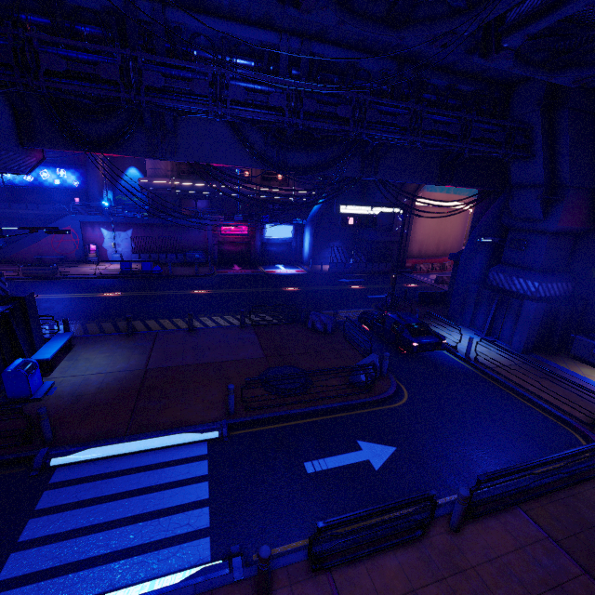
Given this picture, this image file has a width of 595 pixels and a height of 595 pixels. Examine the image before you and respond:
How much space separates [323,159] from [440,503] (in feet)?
46.9

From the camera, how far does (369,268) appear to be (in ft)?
111

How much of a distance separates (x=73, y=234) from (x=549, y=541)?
37641 millimetres

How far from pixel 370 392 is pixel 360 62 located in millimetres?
13039

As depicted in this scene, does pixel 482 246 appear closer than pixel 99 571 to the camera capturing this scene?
No

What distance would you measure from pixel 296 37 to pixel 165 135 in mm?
6352

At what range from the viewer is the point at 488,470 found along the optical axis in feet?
27.9

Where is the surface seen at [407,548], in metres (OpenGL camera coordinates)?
(2.31, -5.26, -6.25)

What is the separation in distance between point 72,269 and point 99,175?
59.9ft

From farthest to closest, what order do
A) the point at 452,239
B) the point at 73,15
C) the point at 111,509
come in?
1. the point at 452,239
2. the point at 73,15
3. the point at 111,509

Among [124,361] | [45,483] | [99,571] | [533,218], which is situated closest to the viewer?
[99,571]

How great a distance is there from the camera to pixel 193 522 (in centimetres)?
671

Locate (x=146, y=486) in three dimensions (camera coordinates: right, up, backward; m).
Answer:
(-3.79, -4.74, -7.46)

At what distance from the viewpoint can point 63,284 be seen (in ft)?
76.5

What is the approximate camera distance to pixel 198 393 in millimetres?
10844

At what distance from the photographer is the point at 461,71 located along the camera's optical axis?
508 inches

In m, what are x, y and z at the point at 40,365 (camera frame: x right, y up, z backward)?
(-9.96, -2.65, -11.53)

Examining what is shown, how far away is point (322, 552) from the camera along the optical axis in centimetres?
608

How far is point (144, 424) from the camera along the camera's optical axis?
9234mm

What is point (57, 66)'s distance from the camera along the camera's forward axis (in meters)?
8.18

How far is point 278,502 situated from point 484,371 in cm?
1120

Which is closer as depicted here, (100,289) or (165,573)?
(165,573)
